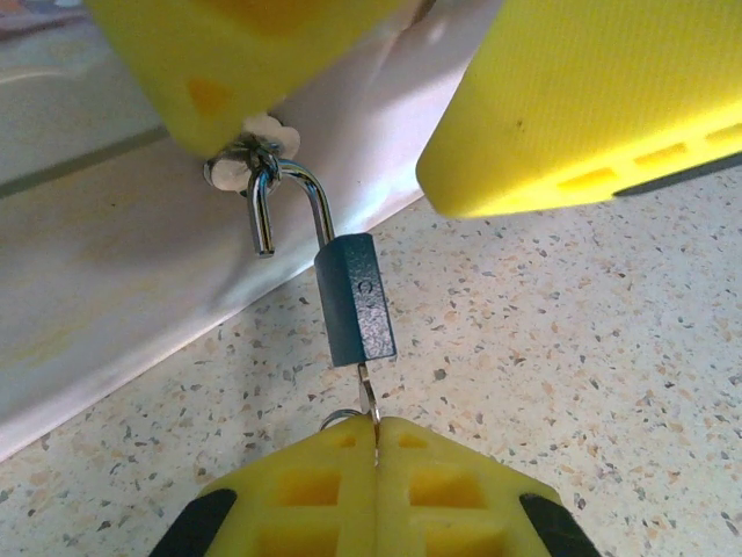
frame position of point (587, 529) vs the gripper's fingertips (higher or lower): lower
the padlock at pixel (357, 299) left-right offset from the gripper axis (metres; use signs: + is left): +0.004
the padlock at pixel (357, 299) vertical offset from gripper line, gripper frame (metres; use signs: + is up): +0.030
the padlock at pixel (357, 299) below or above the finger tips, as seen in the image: above
